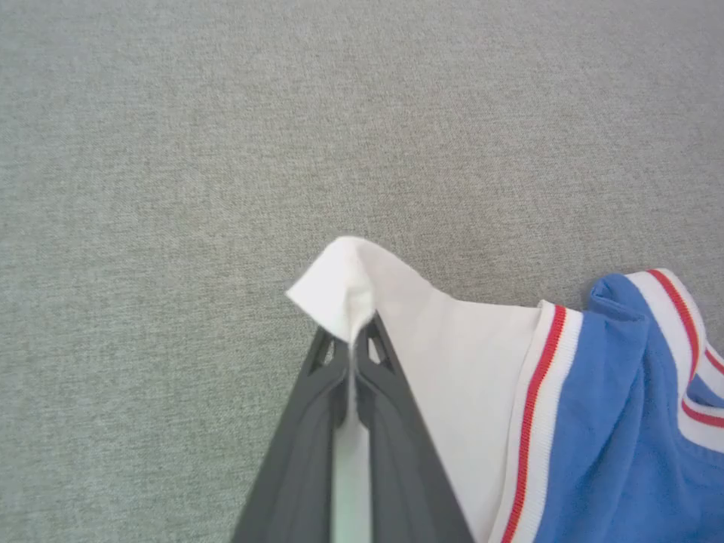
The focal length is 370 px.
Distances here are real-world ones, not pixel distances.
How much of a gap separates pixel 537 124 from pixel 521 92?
0.027 m

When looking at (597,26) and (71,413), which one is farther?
(597,26)

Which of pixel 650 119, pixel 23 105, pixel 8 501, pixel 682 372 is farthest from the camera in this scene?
pixel 650 119

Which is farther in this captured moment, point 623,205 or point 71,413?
point 623,205

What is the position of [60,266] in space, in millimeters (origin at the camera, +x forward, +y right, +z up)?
(158, -129, 2)

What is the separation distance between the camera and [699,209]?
0.213 meters

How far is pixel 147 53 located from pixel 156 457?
0.698 feet

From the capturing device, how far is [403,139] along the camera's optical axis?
7.94 inches

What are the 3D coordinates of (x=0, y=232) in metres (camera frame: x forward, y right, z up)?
(0.160, -0.160, 0.017)

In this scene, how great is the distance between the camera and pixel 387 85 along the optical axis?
0.217 m

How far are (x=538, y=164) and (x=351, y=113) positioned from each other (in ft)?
0.355

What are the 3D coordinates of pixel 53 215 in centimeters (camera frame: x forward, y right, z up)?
(16.5, -14.0, 2.5)

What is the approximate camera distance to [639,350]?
150 millimetres

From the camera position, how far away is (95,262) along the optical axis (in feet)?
0.524

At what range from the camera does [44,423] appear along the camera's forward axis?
0.455 ft

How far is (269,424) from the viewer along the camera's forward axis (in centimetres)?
14.6

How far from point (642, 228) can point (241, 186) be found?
21.4cm

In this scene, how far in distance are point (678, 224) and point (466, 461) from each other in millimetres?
184

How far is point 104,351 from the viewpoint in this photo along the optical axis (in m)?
0.149

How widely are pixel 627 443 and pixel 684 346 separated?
2.04 inches

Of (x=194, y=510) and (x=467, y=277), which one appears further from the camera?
(x=467, y=277)

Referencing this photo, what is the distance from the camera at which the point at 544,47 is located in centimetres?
25.1

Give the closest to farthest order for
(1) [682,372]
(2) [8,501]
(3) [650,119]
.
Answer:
1. (2) [8,501]
2. (1) [682,372]
3. (3) [650,119]
